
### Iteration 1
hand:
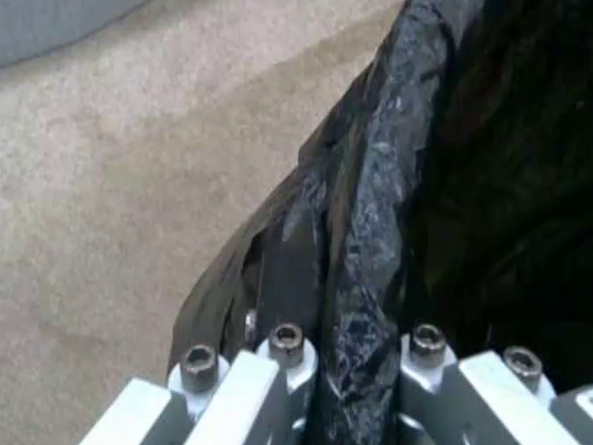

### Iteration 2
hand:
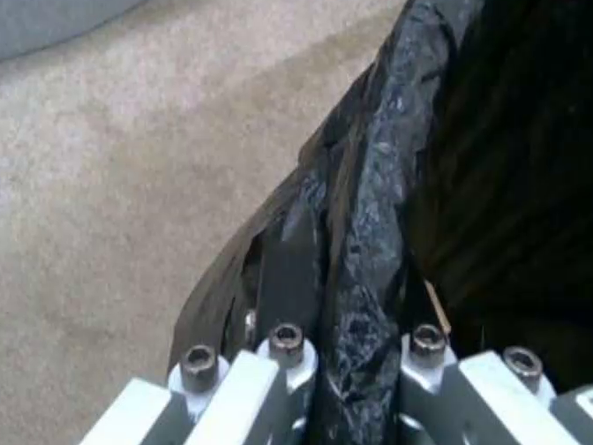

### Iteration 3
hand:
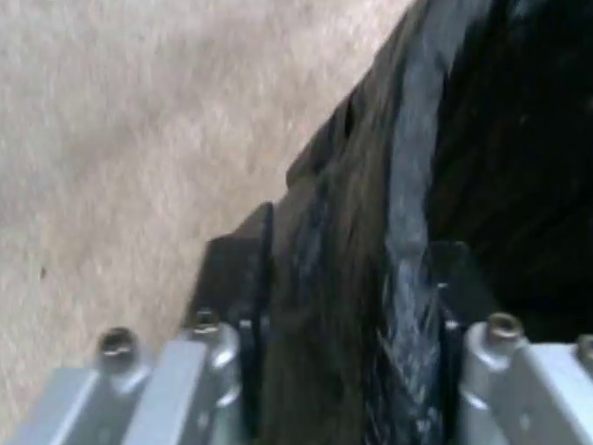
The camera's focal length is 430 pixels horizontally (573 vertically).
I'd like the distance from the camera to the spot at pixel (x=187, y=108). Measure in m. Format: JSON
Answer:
{"result_m": 0.387}
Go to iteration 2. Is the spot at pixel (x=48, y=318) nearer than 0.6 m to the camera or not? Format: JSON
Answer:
{"result": true}
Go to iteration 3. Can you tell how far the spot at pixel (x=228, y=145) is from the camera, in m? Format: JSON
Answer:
{"result_m": 0.392}
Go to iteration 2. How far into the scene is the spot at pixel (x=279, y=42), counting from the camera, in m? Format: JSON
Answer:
{"result_m": 0.607}
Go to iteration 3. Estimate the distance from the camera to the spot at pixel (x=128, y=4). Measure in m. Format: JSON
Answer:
{"result_m": 0.394}
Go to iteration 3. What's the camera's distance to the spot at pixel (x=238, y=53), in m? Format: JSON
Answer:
{"result_m": 0.425}
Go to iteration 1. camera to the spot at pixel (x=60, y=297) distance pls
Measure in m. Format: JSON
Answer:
{"result_m": 0.399}
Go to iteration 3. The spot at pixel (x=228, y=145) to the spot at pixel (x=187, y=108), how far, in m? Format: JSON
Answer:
{"result_m": 0.043}
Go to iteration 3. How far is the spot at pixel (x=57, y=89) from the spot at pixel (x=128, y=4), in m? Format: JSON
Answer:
{"result_m": 0.087}
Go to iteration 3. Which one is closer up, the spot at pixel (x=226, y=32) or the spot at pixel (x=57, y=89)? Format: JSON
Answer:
{"result": "spot at pixel (x=57, y=89)"}
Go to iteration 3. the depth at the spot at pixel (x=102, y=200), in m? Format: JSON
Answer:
{"result_m": 0.356}
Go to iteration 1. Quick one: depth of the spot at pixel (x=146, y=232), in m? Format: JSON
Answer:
{"result_m": 0.445}
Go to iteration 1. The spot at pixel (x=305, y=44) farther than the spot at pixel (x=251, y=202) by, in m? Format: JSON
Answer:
{"result_m": 0.132}
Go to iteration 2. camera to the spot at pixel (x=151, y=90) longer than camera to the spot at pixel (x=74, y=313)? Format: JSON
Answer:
{"result": true}
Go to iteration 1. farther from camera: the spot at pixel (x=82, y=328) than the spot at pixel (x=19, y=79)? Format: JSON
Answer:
{"result": false}
